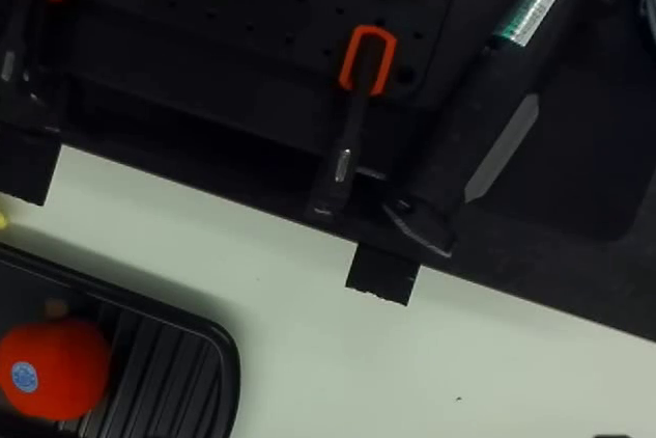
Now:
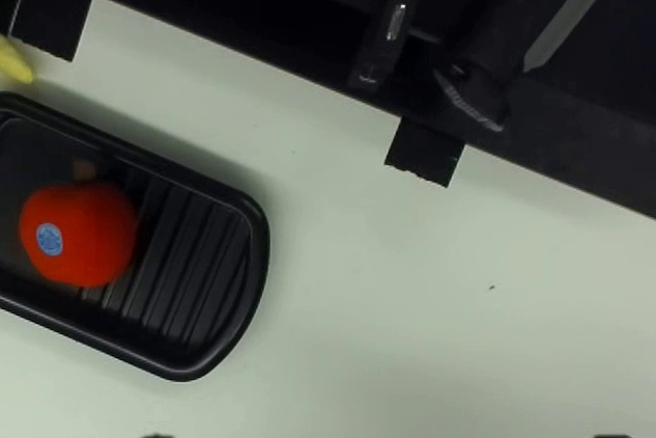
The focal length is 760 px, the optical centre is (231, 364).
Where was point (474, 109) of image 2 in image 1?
[422, 238]
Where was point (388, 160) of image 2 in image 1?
[348, 283]
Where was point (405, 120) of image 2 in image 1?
[361, 245]
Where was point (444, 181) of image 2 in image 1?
[403, 300]
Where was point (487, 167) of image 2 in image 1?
[443, 284]
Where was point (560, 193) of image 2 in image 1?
[514, 306]
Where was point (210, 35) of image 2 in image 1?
[173, 178]
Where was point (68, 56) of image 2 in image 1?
[40, 201]
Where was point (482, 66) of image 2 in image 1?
[426, 200]
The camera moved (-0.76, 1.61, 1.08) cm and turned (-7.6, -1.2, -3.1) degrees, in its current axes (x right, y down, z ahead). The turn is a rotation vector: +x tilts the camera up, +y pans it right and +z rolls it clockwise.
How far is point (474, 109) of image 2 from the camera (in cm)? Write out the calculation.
Match in image 1: (422, 238)
Lens distortion: small
Corrected for the turn = (422, 238) rotated by (7.6, 1.2, 3.1) degrees = (455, 142)
Shift in y = 142 − 109 = 33 px
Pixels from centre = 142 − 364 = -222 px
Depth = (focal length × move down − pixels from centre × move ahead) ÷ shift = (760 × 1.61 − (-222) × 1.08) ÷ 33 = (1223.6 − (-239.76)) ÷ 33 = 1463.36 ÷ 33 = 44.3 cm
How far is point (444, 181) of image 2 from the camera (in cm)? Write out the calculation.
Match in image 1: (403, 300)
Lens distortion: small
Corrected for the turn = (403, 300) rotated by (7.6, 1.2, 3.1) degrees = (429, 206)
Shift in y = 206 − 181 = 25 px
Pixels from centre = 206 − 364 = -158 px
Depth = (focal length × move down − pixels from centre × move ahead) ÷ shift = (760 × 1.61 − (-158) × 1.08) ÷ 25 = (1223.6 − (-170.64)) ÷ 25 = 1394.24 ÷ 25 = 55.8 cm
